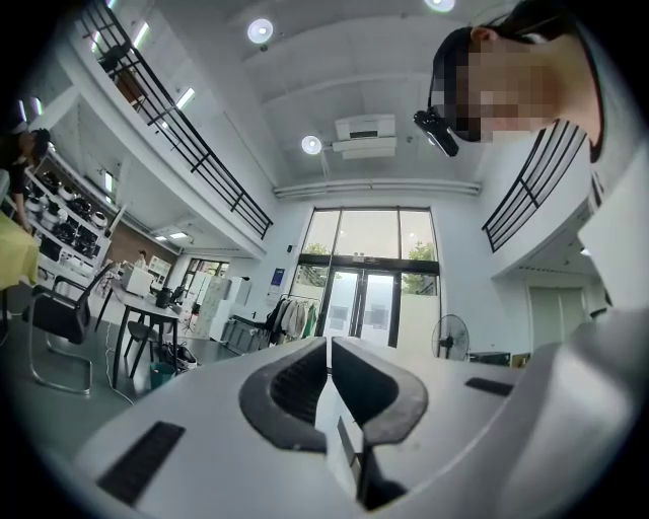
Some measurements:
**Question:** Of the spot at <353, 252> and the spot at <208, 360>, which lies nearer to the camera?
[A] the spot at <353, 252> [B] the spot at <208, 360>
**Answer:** [B] the spot at <208, 360>

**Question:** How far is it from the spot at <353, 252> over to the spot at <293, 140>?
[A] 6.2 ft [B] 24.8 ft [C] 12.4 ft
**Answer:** [C] 12.4 ft

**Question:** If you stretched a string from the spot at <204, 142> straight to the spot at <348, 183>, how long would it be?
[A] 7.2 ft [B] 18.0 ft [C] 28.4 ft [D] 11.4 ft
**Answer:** [D] 11.4 ft

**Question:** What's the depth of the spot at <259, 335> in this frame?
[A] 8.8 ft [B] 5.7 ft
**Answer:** [A] 8.8 ft

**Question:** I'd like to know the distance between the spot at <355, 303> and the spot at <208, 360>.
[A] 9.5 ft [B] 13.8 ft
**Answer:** [A] 9.5 ft

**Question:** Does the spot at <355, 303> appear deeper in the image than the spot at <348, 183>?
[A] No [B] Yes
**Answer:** [A] No

